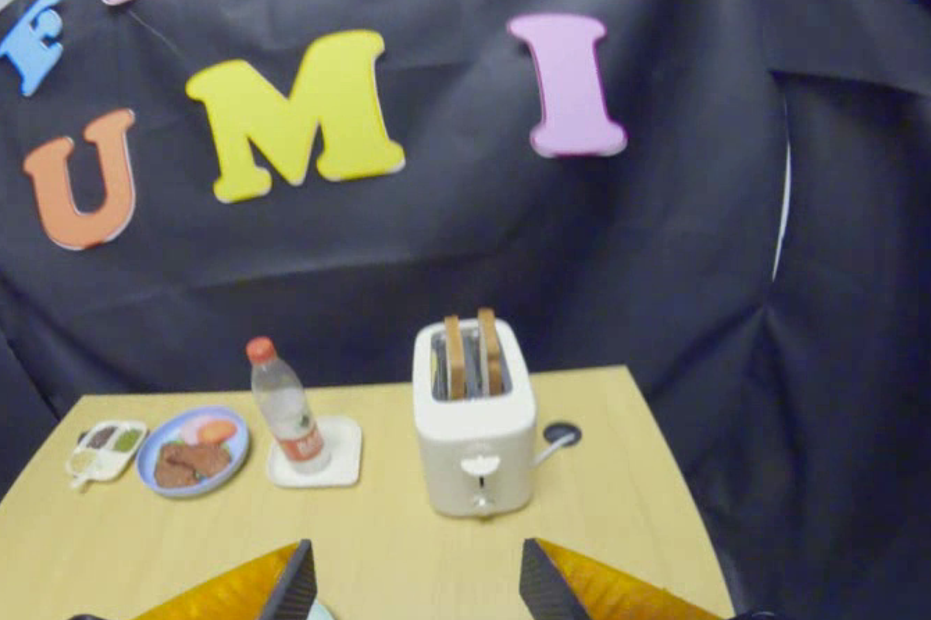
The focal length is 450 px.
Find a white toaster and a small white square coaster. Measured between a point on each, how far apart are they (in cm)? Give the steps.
White toaster: at (475, 417), depth ≈ 42.4 cm
Small white square coaster: at (338, 460), depth ≈ 60.7 cm
Offset across the image ≈ 19.5 cm
Depth offset = 60.7 - 42.4 = 18.3 cm
Total distance = sqrt(offset across the image^2 + depth offset^2) = sqrt(19.5^2 + 18.3^2) = 26.7 cm
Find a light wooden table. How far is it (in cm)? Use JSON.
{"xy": [407, 542], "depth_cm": 48.1}
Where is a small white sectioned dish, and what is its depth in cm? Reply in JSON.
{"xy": [106, 452], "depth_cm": 62.6}
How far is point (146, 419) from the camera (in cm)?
72.9
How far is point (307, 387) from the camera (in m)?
0.906
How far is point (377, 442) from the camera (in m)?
0.640
